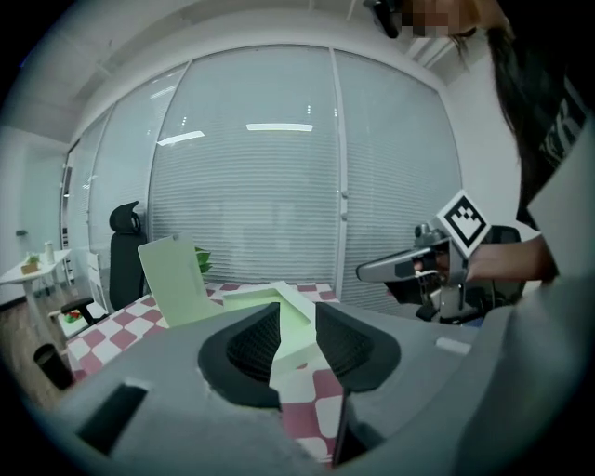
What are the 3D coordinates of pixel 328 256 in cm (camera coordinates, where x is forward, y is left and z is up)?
(69.2, -15.4, -10.3)

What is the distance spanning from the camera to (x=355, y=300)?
71.6 cm

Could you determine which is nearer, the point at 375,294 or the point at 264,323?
the point at 264,323

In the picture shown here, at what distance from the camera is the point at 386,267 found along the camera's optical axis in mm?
165

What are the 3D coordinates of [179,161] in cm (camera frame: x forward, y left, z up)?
(57.8, 64.5, 40.8)

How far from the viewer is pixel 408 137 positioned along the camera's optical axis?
0.654 meters

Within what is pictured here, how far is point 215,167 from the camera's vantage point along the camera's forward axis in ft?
1.987

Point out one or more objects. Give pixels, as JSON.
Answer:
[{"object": "folder", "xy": [280, 300]}]

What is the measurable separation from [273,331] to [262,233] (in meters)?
0.589

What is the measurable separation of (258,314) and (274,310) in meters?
0.014

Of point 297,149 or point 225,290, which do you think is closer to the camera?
point 225,290

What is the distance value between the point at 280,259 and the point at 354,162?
62.8 centimetres

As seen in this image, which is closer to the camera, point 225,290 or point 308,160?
point 225,290

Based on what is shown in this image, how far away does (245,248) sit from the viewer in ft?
2.154

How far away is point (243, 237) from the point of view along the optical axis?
65.1 cm

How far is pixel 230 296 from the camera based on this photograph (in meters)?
0.438

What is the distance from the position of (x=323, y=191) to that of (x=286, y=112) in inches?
19.21

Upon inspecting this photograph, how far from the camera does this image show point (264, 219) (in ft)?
2.139
